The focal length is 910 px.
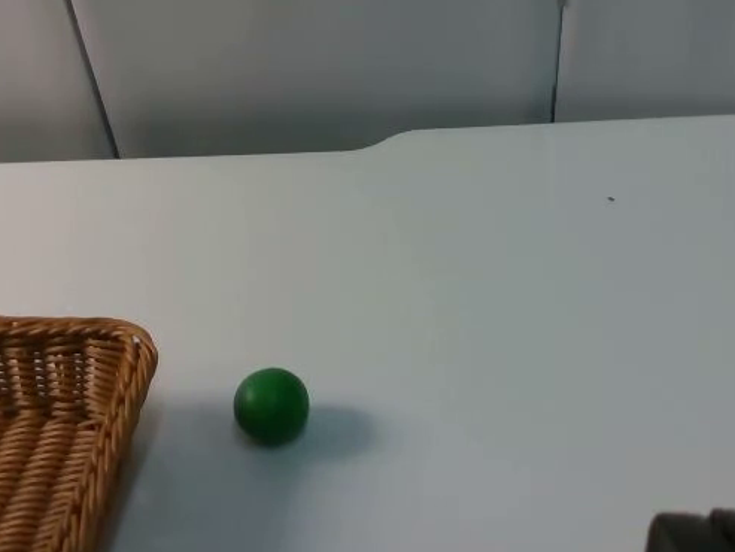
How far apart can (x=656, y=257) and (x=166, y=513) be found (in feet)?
1.24

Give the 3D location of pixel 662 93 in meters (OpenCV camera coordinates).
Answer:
(0.262, -0.162, 0.827)

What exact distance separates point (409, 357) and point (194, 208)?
0.826 feet

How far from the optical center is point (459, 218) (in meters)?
0.70

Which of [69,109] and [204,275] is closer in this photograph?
[204,275]

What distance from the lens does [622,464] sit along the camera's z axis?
0.51 metres

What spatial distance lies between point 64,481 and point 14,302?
0.658ft

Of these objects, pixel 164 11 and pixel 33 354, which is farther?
pixel 164 11

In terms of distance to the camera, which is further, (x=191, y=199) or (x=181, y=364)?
(x=191, y=199)

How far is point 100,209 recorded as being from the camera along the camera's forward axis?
2.457ft

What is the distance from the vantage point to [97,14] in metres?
0.80

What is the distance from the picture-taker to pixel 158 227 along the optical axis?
722 millimetres

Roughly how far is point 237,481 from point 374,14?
0.44 meters

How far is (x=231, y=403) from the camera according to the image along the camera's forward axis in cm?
56.6

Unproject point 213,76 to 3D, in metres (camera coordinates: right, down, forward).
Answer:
(-0.138, -0.179, 0.834)

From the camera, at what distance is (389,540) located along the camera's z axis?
18.82 inches

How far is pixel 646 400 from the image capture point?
542mm

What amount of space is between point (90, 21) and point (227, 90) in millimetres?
128

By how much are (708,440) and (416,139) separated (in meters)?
0.38

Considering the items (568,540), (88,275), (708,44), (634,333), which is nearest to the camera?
(568,540)

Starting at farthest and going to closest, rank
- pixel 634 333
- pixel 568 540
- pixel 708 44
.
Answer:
pixel 708 44 > pixel 634 333 > pixel 568 540

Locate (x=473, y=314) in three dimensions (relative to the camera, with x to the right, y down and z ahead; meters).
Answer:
(0.072, 0.026, 0.614)

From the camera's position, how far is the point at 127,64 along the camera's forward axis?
0.83 m
